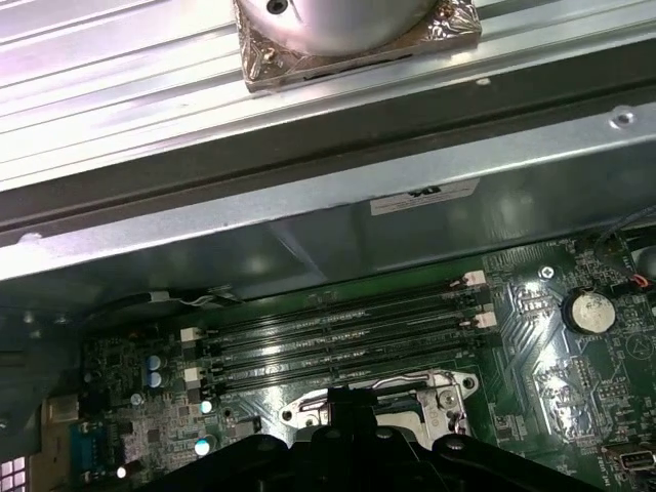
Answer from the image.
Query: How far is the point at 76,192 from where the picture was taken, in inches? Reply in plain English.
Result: The scene depth at the point at 76,192 is 3.3 inches.
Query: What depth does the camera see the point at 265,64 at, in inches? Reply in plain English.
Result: The estimated depth of the point at 265,64 from the camera is 11.0 inches.
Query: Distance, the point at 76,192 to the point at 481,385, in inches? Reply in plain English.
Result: In the real scene, the point at 76,192 and the point at 481,385 are separated by 7.7 inches, point to point.
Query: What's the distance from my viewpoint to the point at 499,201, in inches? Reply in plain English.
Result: The point at 499,201 appears at a camera distance of 5.2 inches.
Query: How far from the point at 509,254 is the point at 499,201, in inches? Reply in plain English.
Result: A straight line from the point at 499,201 to the point at 509,254 would be 3.8 inches long.
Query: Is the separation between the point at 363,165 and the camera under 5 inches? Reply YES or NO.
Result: YES.
